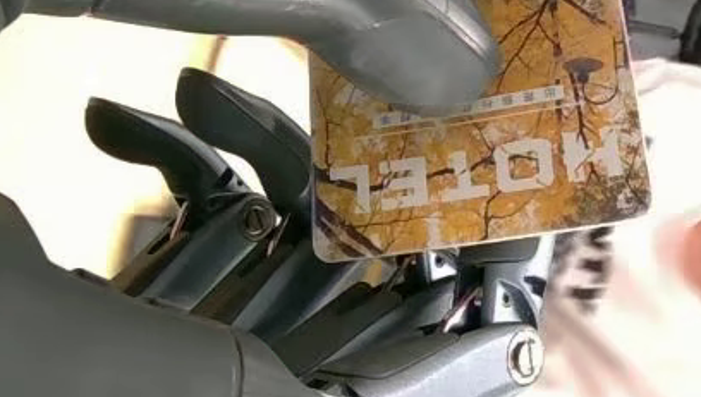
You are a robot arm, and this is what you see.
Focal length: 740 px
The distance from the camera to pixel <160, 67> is 472 millimeters.
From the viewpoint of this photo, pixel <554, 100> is 119 millimeters away.
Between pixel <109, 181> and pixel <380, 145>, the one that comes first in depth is pixel <380, 145>.
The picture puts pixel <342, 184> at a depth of 131 millimeters.
